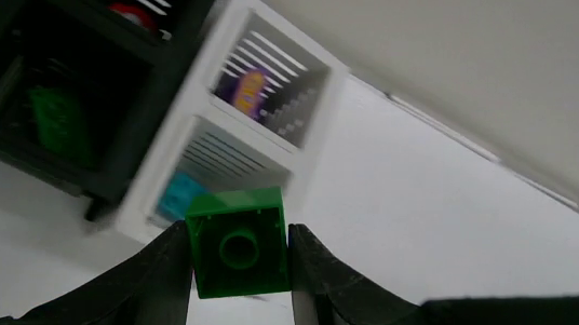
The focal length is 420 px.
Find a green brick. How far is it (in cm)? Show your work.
Position in the image: (237, 228)
Endpoints: (233, 191), (241, 295)
Apparent span = √((241 − 233)² + (295 − 191)²) = 104 px
Physical span ≈ 3.6 cm
Distance from the camera = focal length × physical span ÷ apparent span = 420 × 3.6 ÷ 104 = 14.5 cm
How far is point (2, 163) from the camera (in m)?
0.323
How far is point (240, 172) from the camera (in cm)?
32.4
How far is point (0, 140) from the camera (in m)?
0.213
